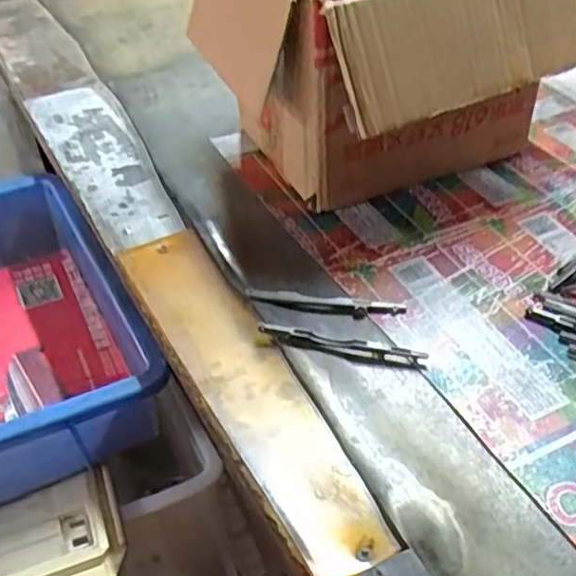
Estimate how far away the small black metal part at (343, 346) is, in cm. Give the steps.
Edge pixels: (258, 331), (427, 361)
True size ≈ 10.3 cm
Size in the image = √((427 - 258)² + (361 - 331)²) = 172 px
Focal length ≈ 650 px
Depth = focal length × true size / size in the image = 650 × 10.3 / 172 = 38.9 cm
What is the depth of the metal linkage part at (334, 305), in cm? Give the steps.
Edge pixels: (243, 295), (404, 313)
True size ≈ 10.4 cm
Size in the image = √((404 - 243)² + (313 - 295)²) = 162 px
Depth = focal length × true size / size in the image = 650 × 10.4 / 162 = 41.7 cm
